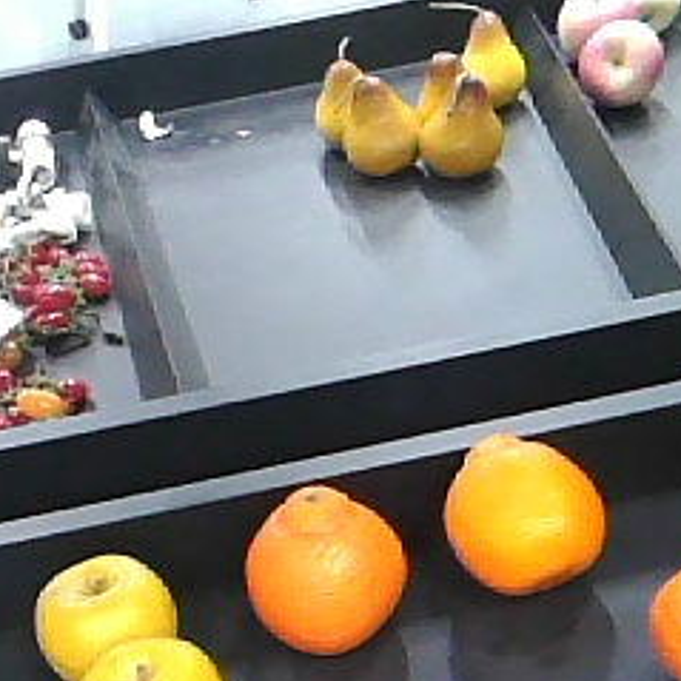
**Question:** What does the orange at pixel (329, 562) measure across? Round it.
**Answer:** Maybe 0.09 m.

